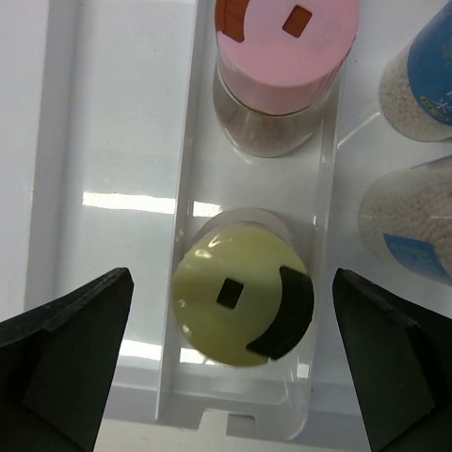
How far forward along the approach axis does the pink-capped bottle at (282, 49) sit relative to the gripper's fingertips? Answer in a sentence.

The approach depth from the fingertips to the pink-capped bottle at (282, 49) is about 3.8 cm.

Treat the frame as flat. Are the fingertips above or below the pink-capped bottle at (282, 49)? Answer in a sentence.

The fingertips appear below the pink-capped bottle at (282, 49) in the frame.

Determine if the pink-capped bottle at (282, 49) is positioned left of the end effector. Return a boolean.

False

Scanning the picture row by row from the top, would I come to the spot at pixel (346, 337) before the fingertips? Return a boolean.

False.

